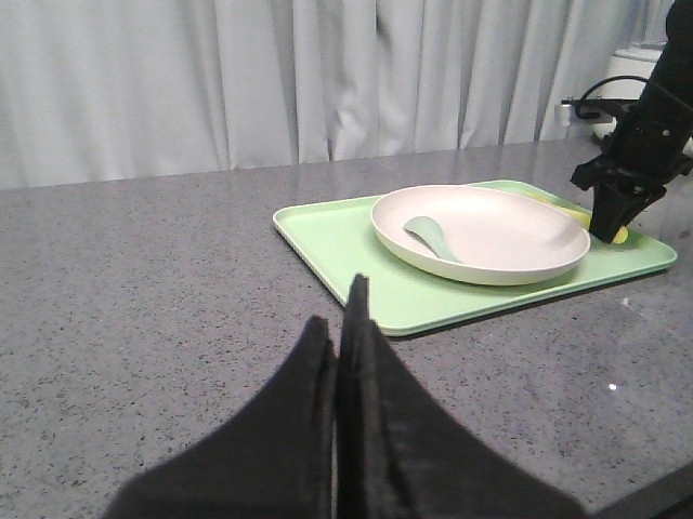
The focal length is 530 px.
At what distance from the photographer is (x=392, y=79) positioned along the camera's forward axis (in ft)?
2.823

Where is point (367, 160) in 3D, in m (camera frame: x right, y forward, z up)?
(0.033, 0.872, 0.123)

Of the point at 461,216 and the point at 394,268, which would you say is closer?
the point at 394,268

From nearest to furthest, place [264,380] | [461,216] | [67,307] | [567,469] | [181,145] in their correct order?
[567,469]
[264,380]
[67,307]
[461,216]
[181,145]

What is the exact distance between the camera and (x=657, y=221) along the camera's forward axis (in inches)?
26.33

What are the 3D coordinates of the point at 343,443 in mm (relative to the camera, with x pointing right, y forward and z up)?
(-1, 97, -38)

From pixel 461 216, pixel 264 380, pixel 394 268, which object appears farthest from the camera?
pixel 461 216

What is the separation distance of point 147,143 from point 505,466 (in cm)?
74.4

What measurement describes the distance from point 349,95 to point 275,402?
79.4 centimetres

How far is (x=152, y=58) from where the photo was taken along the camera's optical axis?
691 millimetres

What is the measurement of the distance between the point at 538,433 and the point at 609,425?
49mm

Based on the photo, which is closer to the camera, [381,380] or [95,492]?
[381,380]

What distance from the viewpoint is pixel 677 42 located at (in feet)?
1.514

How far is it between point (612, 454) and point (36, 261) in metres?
0.504

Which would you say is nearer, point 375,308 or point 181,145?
point 375,308

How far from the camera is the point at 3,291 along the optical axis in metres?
0.457

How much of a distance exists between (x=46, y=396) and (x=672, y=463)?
38.9 cm

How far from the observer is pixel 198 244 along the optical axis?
1.824ft

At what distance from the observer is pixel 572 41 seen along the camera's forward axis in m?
0.970

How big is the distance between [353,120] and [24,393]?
62.0 cm

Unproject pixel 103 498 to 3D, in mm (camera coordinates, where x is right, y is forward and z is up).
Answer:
(-127, 278, -137)

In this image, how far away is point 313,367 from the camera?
0.095m

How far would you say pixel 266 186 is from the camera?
2.393 feet
